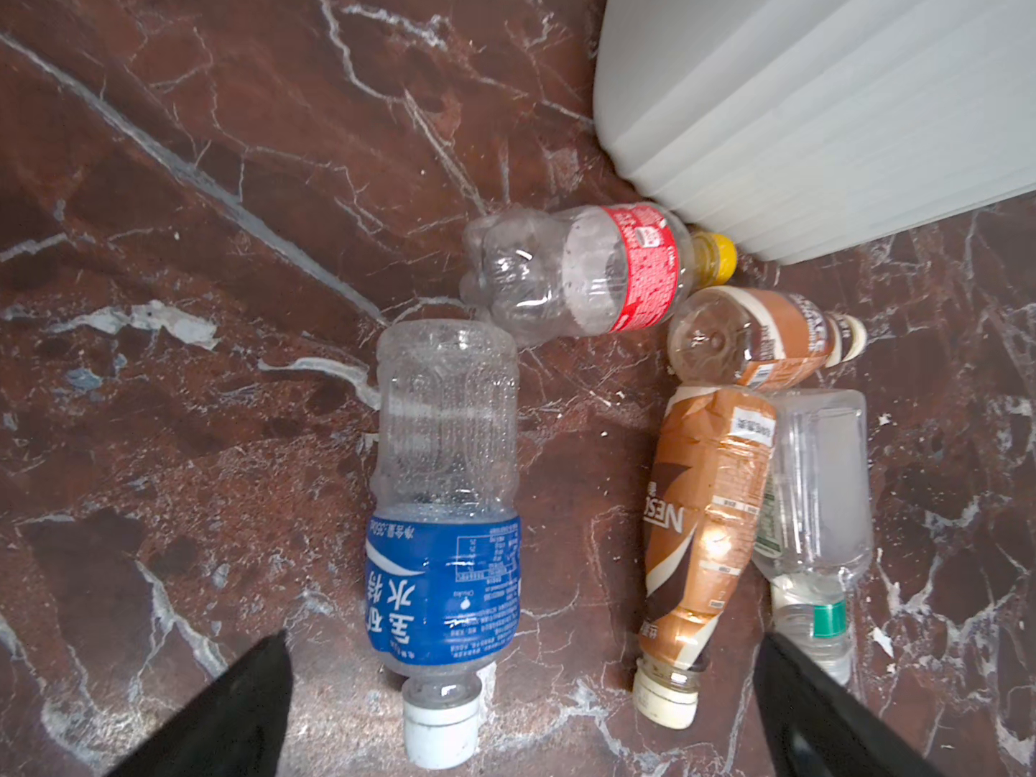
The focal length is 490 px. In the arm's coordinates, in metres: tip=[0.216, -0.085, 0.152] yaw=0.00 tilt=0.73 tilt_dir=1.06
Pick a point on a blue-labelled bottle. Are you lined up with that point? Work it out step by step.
Blue-labelled bottle: at (445, 523)
Where the gripper would land if it went straight down: (417, 578)
Error right in the image ≈ 0.009 m
Error up in the image ≈ 0.018 m
Image right, in the arm's axes = (cos(yaw), sin(yaw)) = (cos(0.00), sin(0.00)) = (1.000, 0.000)
Image up, in the arm's axes = (-sin(yaw), cos(yaw)) = (0.000, 1.000)
Move = error right * image right + error up * image up = 0.009 * (1.000, 0.000) + 0.018 * (0.000, 1.000) = (0.009, 0.018) m
Goal = tip + move = (0.216, -0.085) + (0.009, 0.018) = (0.225, -0.067) m
Length of the move = sqrt(0.009^2 + 0.018^2) = 0.02012 m
Lined up (within 0.02 m)? 0.02012 >= 0.02, so no
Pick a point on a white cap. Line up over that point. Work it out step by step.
White cap: at (440, 729)
Where the gripper would land if it went straight down: (417, 578)
Error right in the image ≈ 0.014 m
Error up in the image ≈ -0.055 m
Image right, in the arm's axes = (cos(yaw), sin(yaw)) = (cos(0.00), sin(0.00)) = (1.000, 0.000)
Image up, in the arm's axes = (-sin(yaw), cos(yaw)) = (0.000, 1.000)
Move = error right * image right + error up * image up = 0.014 * (1.000, 0.000) + (-0.055) * (0.000, 1.000) = (0.014, -0.055) m
Goal = tip + move = (0.216, -0.085) + (0.014, -0.055) = (0.230, -0.140) m
Length of the move = sqrt(0.014^2 + (-0.055)^2) = 0.057 m
Already lined up (within 0.02 m)? 0.057 >= 0.02, so no
